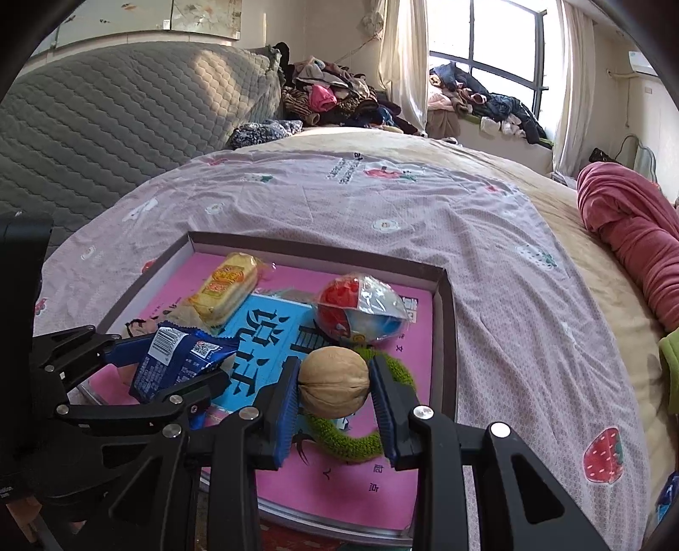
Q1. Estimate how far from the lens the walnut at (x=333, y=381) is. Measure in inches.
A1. About 4.1 inches from the camera.

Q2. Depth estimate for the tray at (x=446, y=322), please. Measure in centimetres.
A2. The camera is 20.2 centimetres from the tray at (x=446, y=322).

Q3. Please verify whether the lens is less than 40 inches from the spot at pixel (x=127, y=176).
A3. yes

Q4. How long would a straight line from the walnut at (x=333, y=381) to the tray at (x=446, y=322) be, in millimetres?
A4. They're about 134 millimetres apart.

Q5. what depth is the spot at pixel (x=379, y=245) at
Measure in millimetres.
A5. The spot at pixel (x=379, y=245) sits about 306 millimetres away.

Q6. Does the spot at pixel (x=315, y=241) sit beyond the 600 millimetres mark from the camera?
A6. no

